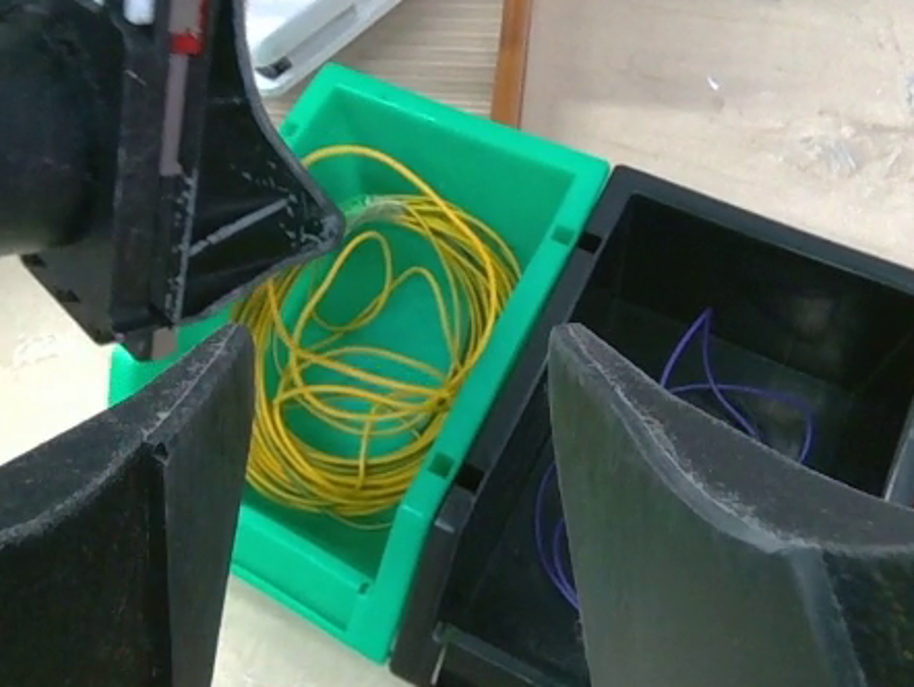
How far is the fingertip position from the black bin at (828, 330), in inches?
8.8 inches

